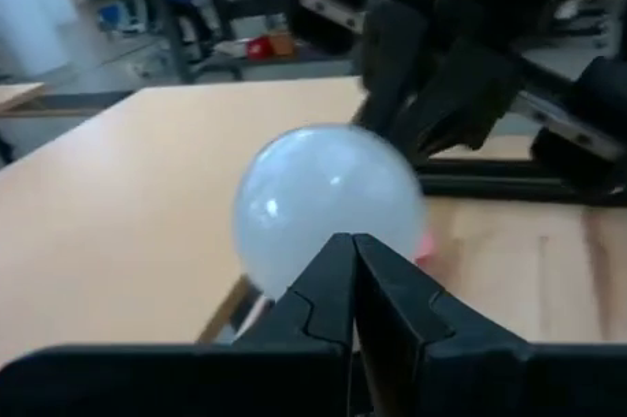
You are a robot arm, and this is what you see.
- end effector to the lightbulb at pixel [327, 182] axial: 0.6 inches.
